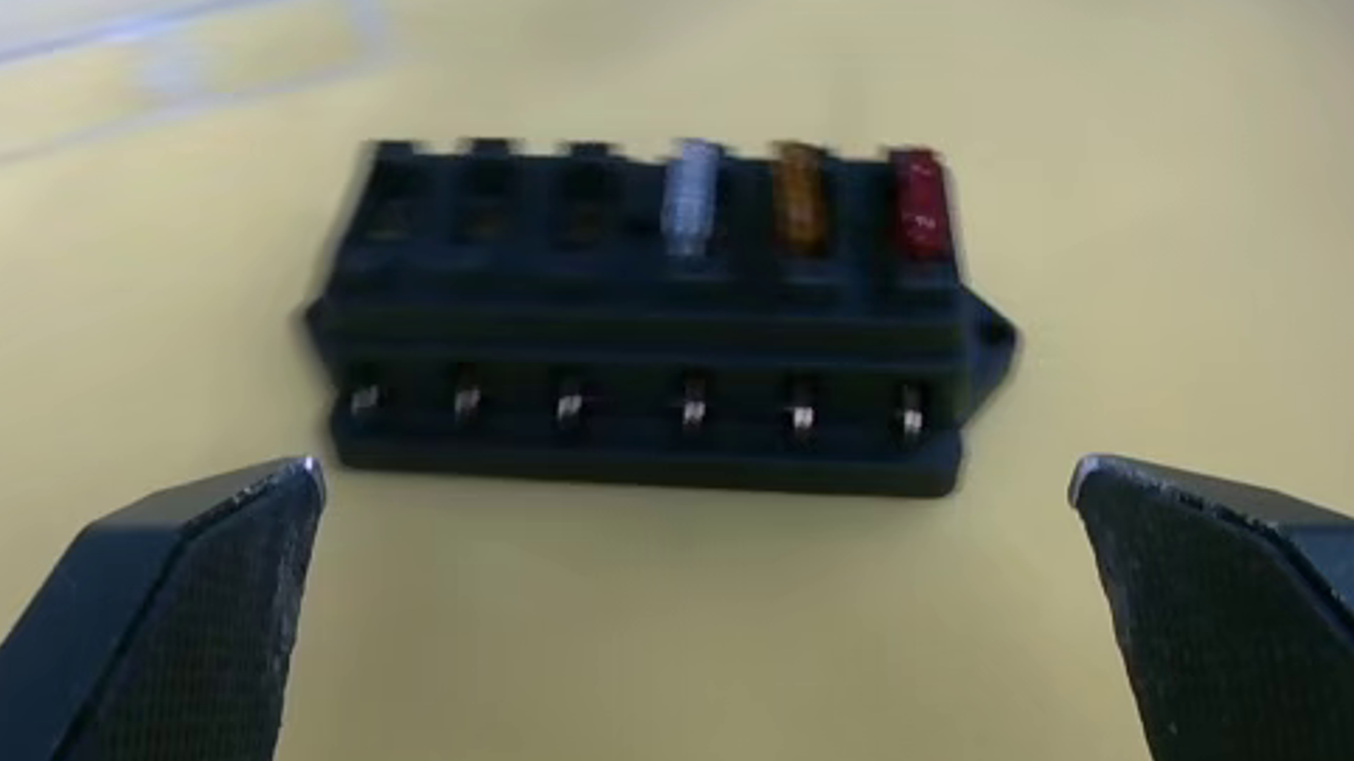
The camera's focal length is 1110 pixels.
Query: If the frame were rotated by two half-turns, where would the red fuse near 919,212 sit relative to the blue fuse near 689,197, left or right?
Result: right
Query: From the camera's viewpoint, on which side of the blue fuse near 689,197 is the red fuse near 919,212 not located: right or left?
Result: left
